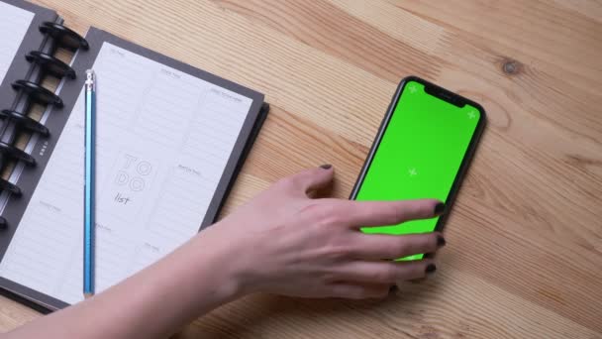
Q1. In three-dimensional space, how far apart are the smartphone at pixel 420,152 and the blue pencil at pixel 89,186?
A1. 27.9 cm

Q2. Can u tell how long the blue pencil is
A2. 19.0 cm

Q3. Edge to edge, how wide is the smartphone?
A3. 8.1 cm

